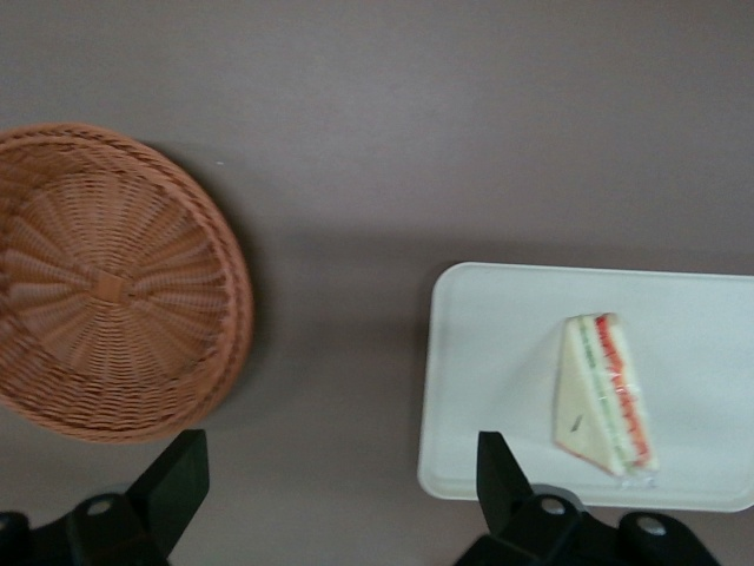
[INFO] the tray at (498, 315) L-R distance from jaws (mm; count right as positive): 132
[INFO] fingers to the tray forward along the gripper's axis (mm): 292
